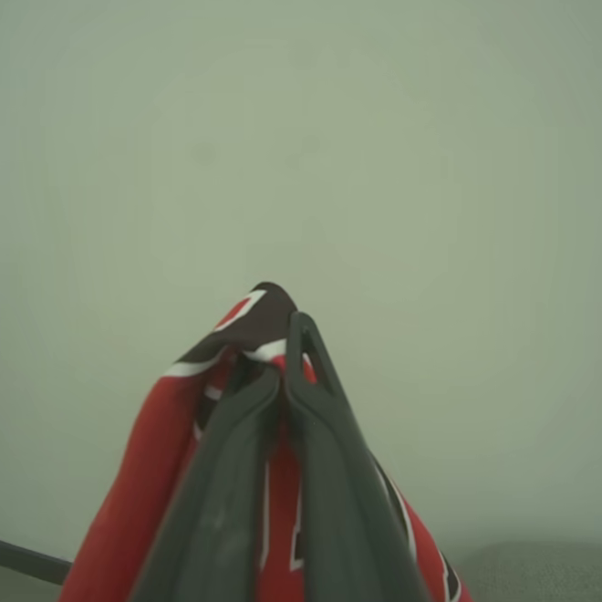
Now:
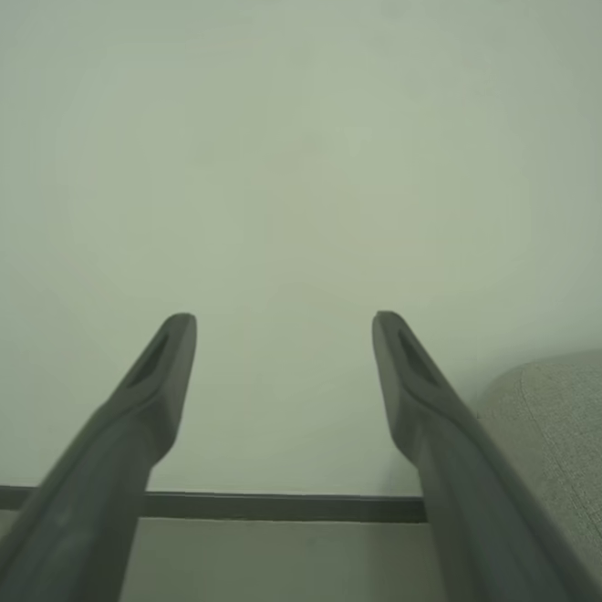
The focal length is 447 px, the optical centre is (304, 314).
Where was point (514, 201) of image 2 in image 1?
[509, 393]
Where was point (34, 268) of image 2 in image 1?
[97, 365]
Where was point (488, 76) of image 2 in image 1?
[494, 294]
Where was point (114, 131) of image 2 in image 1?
[190, 278]
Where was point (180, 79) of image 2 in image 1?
[249, 252]
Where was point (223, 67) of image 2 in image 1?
[284, 249]
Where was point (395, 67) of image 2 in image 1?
[419, 274]
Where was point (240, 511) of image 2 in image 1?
out of view
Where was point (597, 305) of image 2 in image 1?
[581, 497]
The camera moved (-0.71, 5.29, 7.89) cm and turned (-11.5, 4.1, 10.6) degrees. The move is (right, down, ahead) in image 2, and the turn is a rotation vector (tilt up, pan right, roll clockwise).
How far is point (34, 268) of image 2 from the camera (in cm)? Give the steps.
Same point in image 1: (97, 365)
Lens distortion: small
With the camera's turn undone = (97, 365) rotated by (11.5, -4.1, -10.6) degrees = (65, 317)
Shift in y = 317 - 268 = 49 px
Pixels from centre = 317 - 314 = 3 px
Depth = (focal length * move down - pixels from centre * move ahead) / shift = (447 * 5.29 - 3 * 7.89) / 49 = (2364.63 - 23.67) / 49 = 2340.96 / 49 = 47.8 cm
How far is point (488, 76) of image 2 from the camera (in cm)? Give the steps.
Same point in image 1: (494, 294)
Lens distortion: small
With the camera's turn undone = (494, 294) rotated by (11.5, -4.1, -10.6) degrees = (448, 172)
Shift in y = 172 - 76 = 96 px
Pixels from centre = 172 - 314 = -142 px
Depth = (focal length * move down - pixels from centre * move ahead) / shift = (447 * 5.29 - (-142) * 7.89) / 96 = (2364.63 - (-1120.38)) / 96 = 3485.01 / 96 = 36.3 cm
